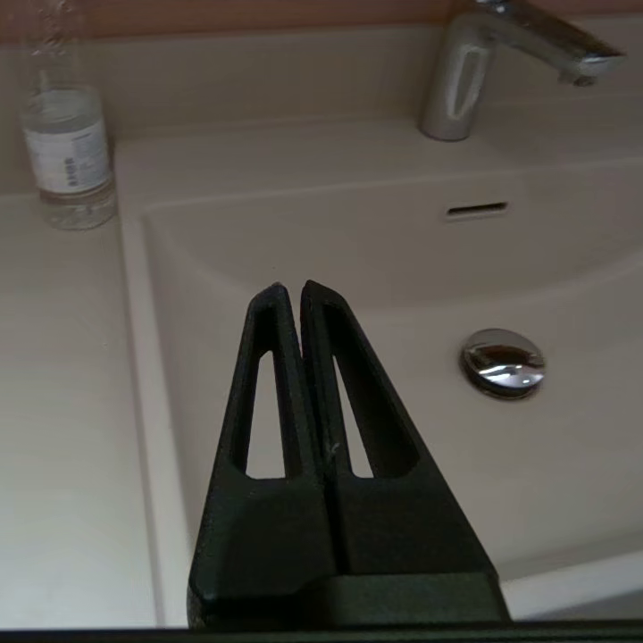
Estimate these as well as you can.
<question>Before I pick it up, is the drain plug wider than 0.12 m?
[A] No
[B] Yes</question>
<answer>A</answer>
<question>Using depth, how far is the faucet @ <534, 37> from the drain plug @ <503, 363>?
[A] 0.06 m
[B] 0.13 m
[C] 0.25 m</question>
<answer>C</answer>
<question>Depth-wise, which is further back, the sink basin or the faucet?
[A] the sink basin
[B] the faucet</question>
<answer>A</answer>
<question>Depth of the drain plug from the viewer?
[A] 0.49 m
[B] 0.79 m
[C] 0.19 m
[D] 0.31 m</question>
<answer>A</answer>
